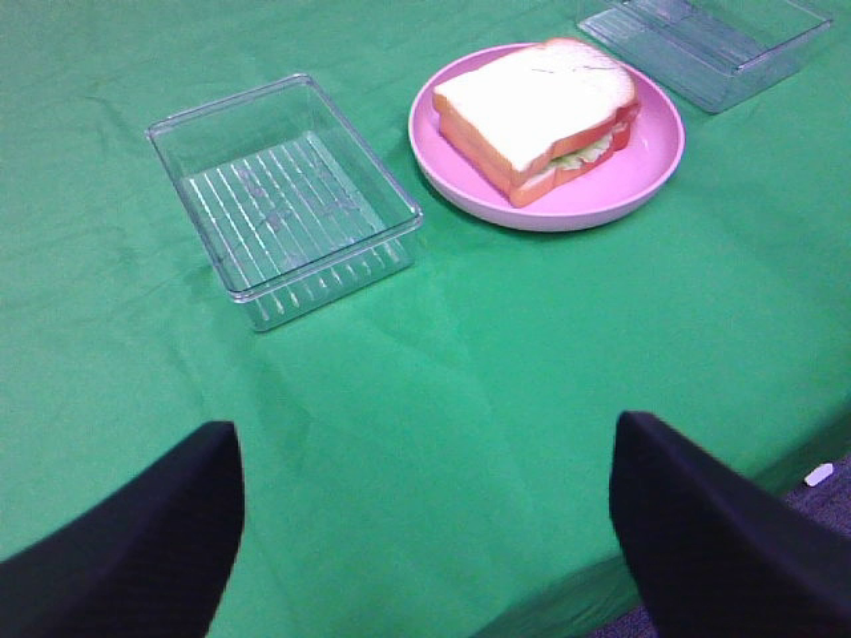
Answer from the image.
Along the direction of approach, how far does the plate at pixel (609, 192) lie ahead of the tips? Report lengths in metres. 0.387 m
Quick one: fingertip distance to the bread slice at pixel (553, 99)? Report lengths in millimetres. 429 mm
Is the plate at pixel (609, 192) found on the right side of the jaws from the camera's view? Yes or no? Yes
